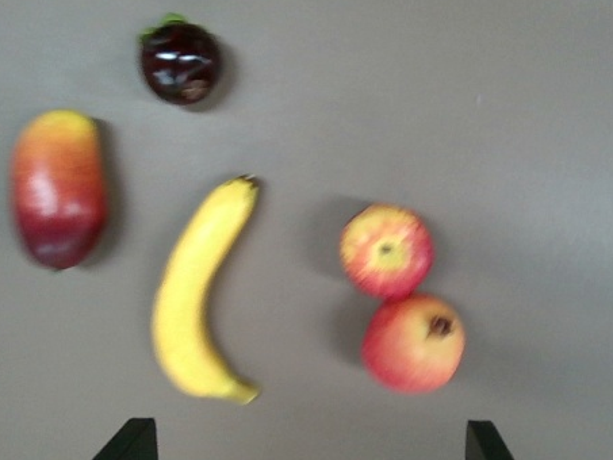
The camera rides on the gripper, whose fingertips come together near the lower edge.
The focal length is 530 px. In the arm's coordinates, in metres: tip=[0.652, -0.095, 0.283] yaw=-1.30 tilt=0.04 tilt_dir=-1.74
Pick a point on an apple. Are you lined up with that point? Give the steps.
Apple: at (386, 249)
Where the gripper would land: (319, 288)
Gap right in the image ≈ 0.050 m
Gap up in the image ≈ 0.039 m
Image right, in the arm's axes = (cos(yaw), sin(yaw)) = (cos(-1.30), sin(-1.30)) = (0.267, -0.964)
Image up, in the arm's axes = (-sin(yaw), cos(yaw)) = (0.964, 0.267)
Move = gap right * image right + gap up * image up = 0.050 * (0.267, -0.964) + 0.039 * (0.964, 0.267) = (0.051, -0.038) m
Goal = tip + move = (0.652, -0.095) + (0.051, -0.038) = (0.703, -0.133) m
Length of the move = sqrt(0.051^2 + (-0.038)^2) = 0.064 m
Lined up (within 0.02 m)? 0.064 >= 0.02, so no
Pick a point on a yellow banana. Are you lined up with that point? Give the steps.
Yellow banana: at (198, 292)
Where the gripper would land: (319, 288)
Gap right in the image ≈ -0.094 m
Gap up in the image ≈ 0.004 m
Image right, in the arm's axes = (cos(yaw), sin(yaw)) = (cos(-1.30), sin(-1.30)) = (0.267, -0.964)
Image up, in the arm's axes = (-sin(yaw), cos(yaw)) = (0.964, 0.267)
Move = gap right * image right + gap up * image up = -0.094 * (0.267, -0.964) + 0.004 * (0.964, 0.267) = (-0.021, 0.092) m
Goal = tip + move = (0.652, -0.095) + (-0.021, 0.092) = (0.631, -0.003) m
Length of the move = sqrt((-0.021)^2 + 0.092^2) = 0.094 m
Lined up (within 0.02 m)? 0.094 >= 0.02, so no
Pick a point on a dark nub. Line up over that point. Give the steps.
Dark nub: at (443, 325)
Where the gripper would land: (319, 288)
Gap right in the image ≈ 0.092 m
Gap up in the image ≈ -0.017 m
Image right, in the arm's axes = (cos(yaw), sin(yaw)) = (cos(-1.30), sin(-1.30)) = (0.267, -0.964)
Image up, in the arm's axes = (-sin(yaw), cos(yaw)) = (0.964, 0.267)
Move = gap right * image right + gap up * image up = 0.092 * (0.267, -0.964) + (-0.017) * (0.964, 0.267) = (0.008, -0.093) m
Goal = tip + move = (0.652, -0.095) + (0.008, -0.093) = (0.660, -0.188) m
Length of the move = sqrt(0.008^2 + (-0.093)^2) = 0.093 m
Lined up before moving (within 0.02 m)? 0.093 >= 0.02, so no
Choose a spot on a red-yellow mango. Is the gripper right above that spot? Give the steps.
Red-yellow mango: at (60, 187)
Where the gripper would land: (319, 288)
Gap right in the image ≈ -0.185 m
Gap up in the image ≈ 0.088 m
Image right, in the arm's axes = (cos(yaw), sin(yaw)) = (cos(-1.30), sin(-1.30)) = (0.267, -0.964)
Image up, in the arm's axes = (-sin(yaw), cos(yaw)) = (0.964, 0.267)
Move = gap right * image right + gap up * image up = -0.185 * (0.267, -0.964) + 0.088 * (0.964, 0.267) = (0.035, 0.202) m
Goal = tip + move = (0.652, -0.095) + (0.035, 0.202) = (0.687, 0.107) m
Length of the move = sqrt(0.035^2 + 0.202^2) = 0.205 m
Lined up (within 0.02 m)? 0.205 >= 0.02, so no
